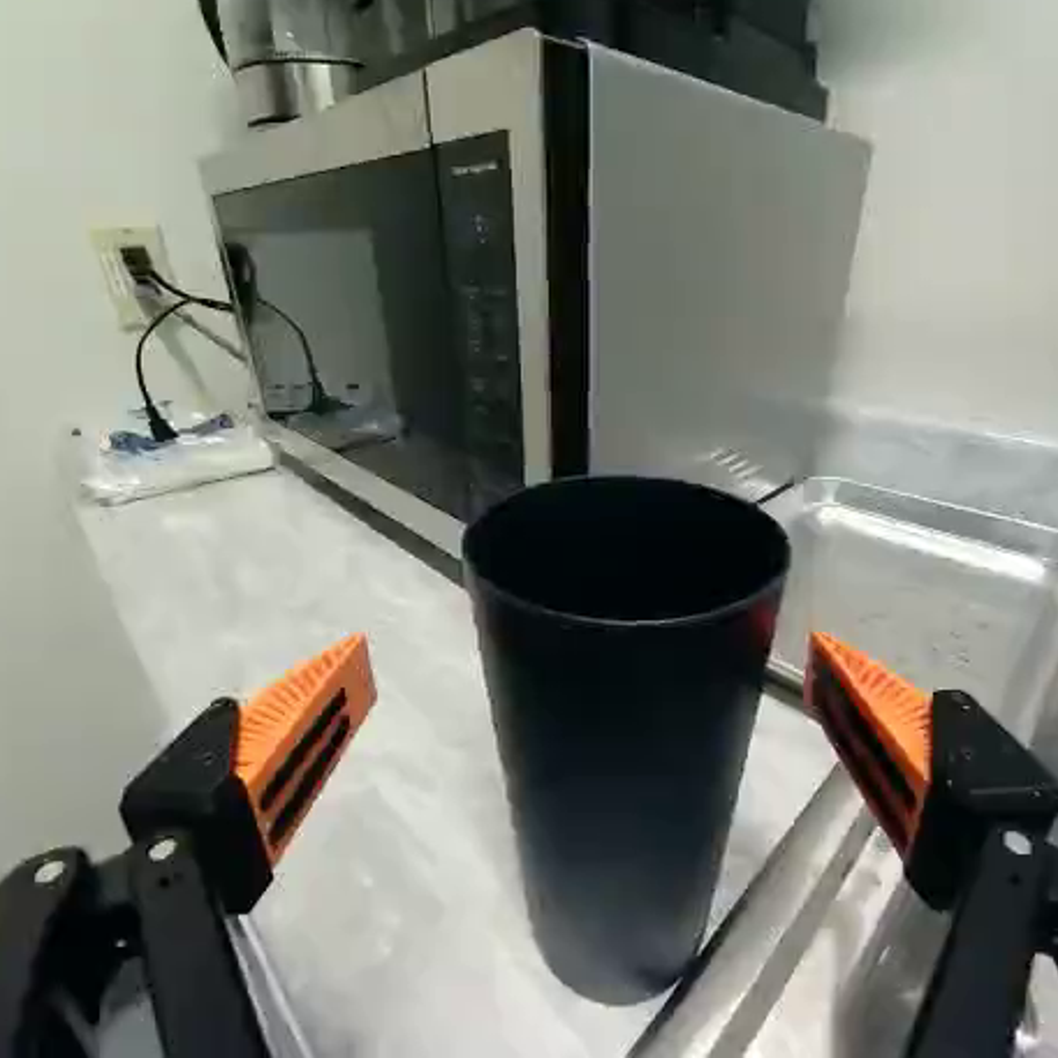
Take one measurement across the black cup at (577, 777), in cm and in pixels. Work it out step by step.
Real size ≈ 17.2 cm
Edge pixels: (540, 950), (642, 477)
Apparent size = √((642 - 540)² + (950 - 477)²) = 484 px
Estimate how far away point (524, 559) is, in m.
0.181
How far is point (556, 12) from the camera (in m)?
0.275
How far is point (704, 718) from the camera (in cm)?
13.2
